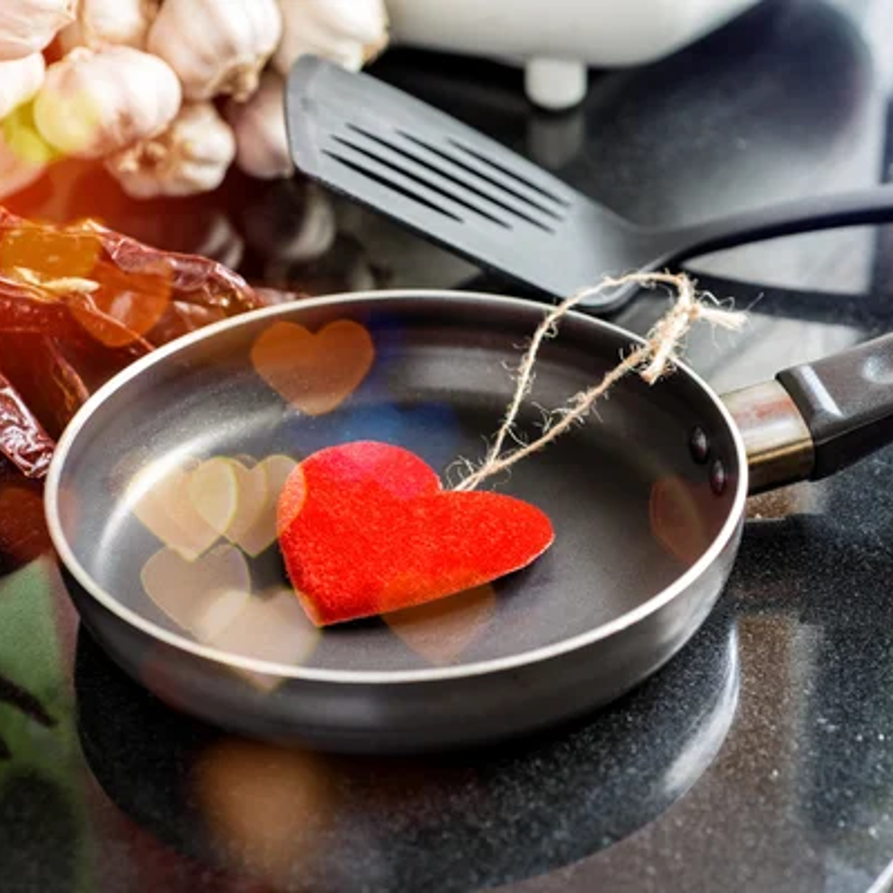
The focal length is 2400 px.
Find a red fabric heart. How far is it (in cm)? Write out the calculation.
Pixel: (394, 534)
Edge pixels: (277, 530), (552, 539)
Apparent size = sqrt((552 - 277)^2 + (539 - 530)^2) = 275 px
Physical size ≈ 7.5 cm
Distance from the camera = focal length * physical size / apparent size = 2400 * 7.5 / 275 = 65.5 cm
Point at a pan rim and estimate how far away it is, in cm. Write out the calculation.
Pixel: (378, 677)
Edge pixels: (50, 496), (740, 523)
Apparent size = sqrt((740 - 50)^2 + (523 - 496)^2) = 691 px
Physical size ≈ 16.6 cm
Distance from the camera = focal length * physical size / apparent size = 2400 * 16.6 / 691 = 57.7 cm
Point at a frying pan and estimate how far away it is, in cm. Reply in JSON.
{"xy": [590, 481], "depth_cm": 71.0}
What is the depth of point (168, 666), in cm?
59.4
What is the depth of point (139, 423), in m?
0.697
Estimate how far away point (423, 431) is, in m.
0.736
